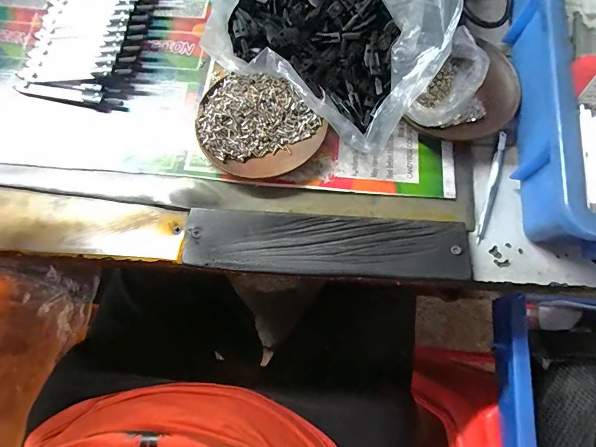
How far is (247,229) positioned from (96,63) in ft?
0.737

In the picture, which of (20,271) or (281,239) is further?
(20,271)

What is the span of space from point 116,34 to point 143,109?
83mm

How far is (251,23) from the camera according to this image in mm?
320

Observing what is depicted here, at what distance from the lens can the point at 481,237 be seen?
0.929 feet

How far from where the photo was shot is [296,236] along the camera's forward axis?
0.913ft

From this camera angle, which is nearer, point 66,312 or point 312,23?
point 312,23

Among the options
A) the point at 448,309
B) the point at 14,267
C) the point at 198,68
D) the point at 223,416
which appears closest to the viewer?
the point at 223,416

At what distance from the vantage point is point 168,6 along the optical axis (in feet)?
1.209

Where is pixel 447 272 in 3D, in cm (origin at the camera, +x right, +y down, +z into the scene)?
(11.6, 3.8, 26.5)

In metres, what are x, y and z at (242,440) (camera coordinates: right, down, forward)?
(-0.047, 0.184, 0.291)

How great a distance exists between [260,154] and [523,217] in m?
0.229

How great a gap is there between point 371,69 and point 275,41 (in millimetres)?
89

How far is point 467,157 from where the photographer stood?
304mm

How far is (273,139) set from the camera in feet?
0.996

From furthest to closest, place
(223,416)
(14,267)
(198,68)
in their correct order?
1. (14,267)
2. (198,68)
3. (223,416)

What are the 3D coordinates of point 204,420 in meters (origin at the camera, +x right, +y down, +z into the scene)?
(-0.081, 0.172, 0.299)

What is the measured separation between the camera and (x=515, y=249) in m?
0.279

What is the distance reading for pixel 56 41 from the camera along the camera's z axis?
34.3 cm

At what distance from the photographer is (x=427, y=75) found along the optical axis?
10.36 inches

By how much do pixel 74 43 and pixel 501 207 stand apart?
42.7 cm

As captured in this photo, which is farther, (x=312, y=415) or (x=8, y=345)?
(x=8, y=345)

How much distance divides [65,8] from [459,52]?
0.393m
